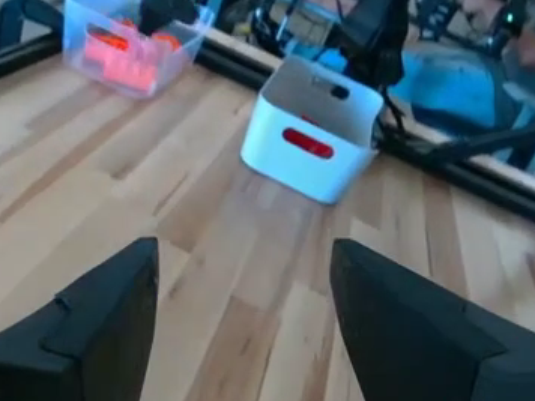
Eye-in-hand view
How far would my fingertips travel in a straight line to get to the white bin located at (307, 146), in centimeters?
41.6
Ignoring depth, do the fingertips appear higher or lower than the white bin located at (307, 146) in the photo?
lower
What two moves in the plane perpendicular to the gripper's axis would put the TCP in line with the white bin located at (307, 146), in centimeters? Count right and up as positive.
(9.1, -8.7)
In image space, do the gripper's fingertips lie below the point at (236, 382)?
no
